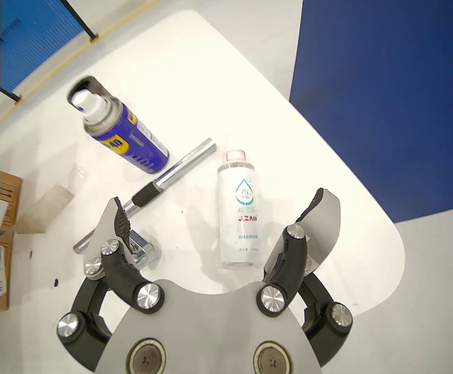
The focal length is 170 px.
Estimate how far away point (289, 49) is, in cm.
111.4
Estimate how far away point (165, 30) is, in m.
0.358
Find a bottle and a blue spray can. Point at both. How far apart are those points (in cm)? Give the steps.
Bottle: pixel (236, 178), depth ≈ 17.6 cm
Blue spray can: pixel (109, 121), depth ≈ 15.0 cm
Offset across the image ≈ 12.6 cm
Depth offset = 17.6 - 15.0 = 2.6 cm
Straight-line distance = sqrt(offset across the image^2 + depth offset^2) = sqrt(12.6^2 + 2.6^2) = 12.9 cm
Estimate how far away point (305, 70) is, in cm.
55.1
